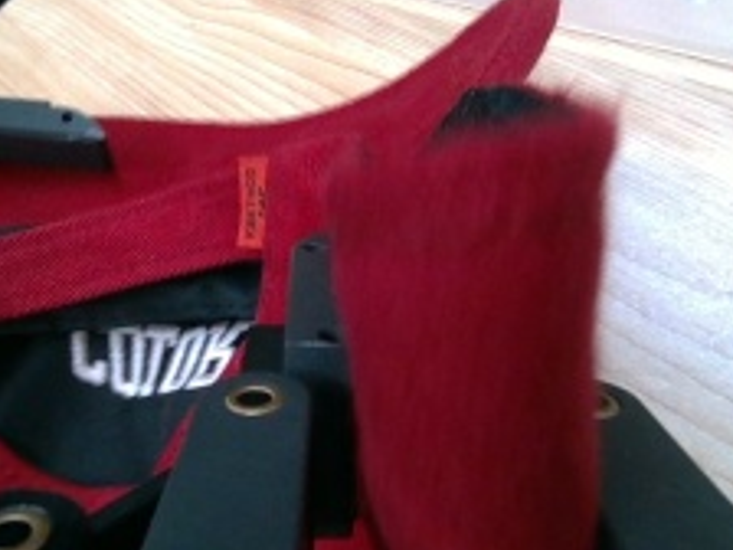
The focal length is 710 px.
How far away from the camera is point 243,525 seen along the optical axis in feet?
0.196

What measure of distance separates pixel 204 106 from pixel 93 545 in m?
0.292

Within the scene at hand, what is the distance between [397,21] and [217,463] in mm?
270

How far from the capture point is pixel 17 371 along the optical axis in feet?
0.586

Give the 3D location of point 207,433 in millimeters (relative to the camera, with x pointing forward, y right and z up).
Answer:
(72, -16, -16)

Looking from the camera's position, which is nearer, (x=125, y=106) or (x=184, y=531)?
(x=184, y=531)

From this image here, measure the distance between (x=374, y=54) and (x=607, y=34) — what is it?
0.094m

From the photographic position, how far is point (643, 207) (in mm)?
223

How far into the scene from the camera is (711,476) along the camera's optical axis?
0.184 meters

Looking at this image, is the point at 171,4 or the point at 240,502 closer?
the point at 240,502

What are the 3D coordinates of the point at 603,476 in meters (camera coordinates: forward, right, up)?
(0.069, 0.022, -0.019)

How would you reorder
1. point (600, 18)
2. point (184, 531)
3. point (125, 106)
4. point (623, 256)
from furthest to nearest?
point (125, 106) → point (600, 18) → point (623, 256) → point (184, 531)

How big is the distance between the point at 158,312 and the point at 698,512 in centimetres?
14.9

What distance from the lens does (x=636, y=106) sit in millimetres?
241

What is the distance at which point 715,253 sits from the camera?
0.209 meters

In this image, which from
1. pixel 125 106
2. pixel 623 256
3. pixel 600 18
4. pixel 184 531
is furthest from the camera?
pixel 125 106

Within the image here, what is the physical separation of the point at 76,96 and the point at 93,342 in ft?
0.773

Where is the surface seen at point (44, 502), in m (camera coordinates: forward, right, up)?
(0.064, -0.030, -0.021)

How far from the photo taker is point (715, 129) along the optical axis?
0.227 meters

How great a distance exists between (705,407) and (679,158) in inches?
3.13

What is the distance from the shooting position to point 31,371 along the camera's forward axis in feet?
0.590

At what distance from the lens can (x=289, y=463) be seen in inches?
2.69
